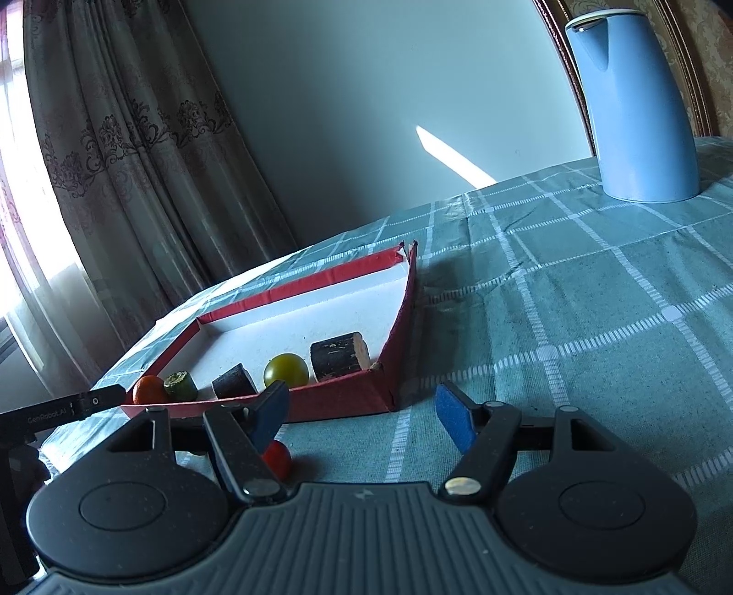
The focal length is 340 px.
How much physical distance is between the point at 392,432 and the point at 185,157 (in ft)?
4.258

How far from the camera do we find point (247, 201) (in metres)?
1.314

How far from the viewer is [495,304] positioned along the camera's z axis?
9.43 inches

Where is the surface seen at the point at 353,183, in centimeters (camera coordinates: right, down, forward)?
(-3.3, -43.5, 117.8)

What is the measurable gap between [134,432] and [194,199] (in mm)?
1155

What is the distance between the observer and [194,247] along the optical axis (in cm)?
107.5

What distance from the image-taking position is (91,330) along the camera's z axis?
0.792m

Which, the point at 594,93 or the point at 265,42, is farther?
the point at 265,42

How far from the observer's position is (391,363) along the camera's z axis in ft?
0.662

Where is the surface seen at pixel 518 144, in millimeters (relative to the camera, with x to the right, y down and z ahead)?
(452, -465, 844)

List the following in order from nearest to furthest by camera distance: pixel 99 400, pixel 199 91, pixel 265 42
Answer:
pixel 99 400 → pixel 265 42 → pixel 199 91

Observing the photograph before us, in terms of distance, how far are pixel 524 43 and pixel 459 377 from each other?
97.0 cm

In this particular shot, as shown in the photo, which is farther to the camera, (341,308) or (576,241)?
(341,308)

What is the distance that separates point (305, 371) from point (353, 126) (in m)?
1.039

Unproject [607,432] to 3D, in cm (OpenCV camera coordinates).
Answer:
(6.3, 3.3, 6.7)

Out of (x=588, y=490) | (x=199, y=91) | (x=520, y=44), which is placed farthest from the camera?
(x=199, y=91)

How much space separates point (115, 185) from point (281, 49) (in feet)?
2.481

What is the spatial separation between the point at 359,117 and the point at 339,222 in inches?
16.41

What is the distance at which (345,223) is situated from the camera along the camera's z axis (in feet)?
4.225

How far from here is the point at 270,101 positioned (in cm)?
111.9

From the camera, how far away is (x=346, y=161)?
114.1 cm

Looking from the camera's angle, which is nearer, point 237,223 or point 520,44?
point 520,44

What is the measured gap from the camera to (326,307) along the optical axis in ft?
1.183
